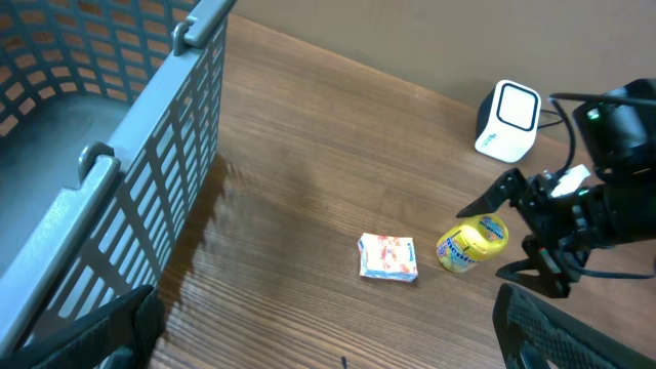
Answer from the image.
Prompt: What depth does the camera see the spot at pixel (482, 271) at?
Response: 47.9 centimeters

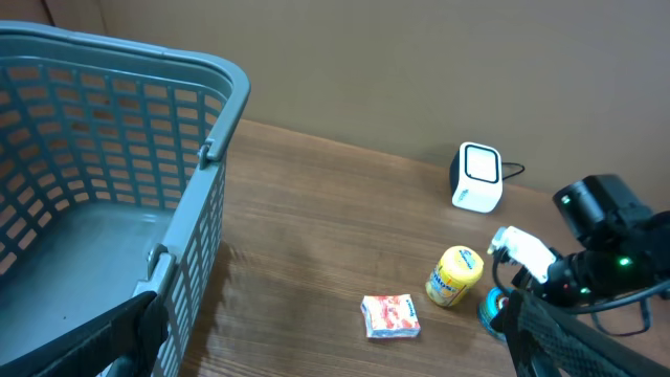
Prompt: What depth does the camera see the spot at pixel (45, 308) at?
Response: 39.6 centimeters

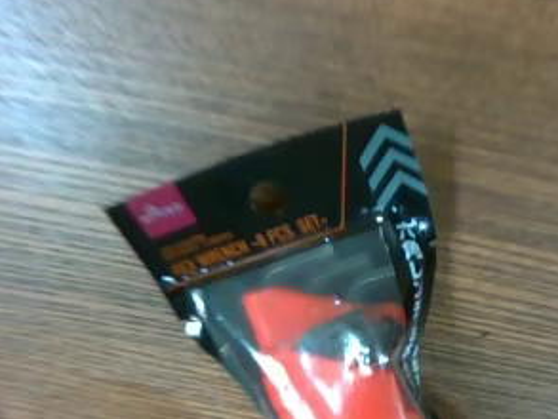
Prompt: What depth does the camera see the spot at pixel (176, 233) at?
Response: 17.0 centimeters

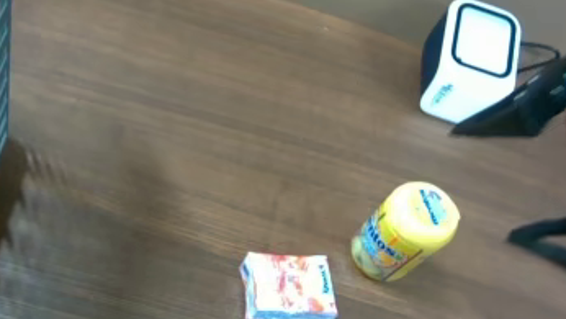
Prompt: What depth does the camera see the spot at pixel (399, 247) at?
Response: 44.9 centimeters

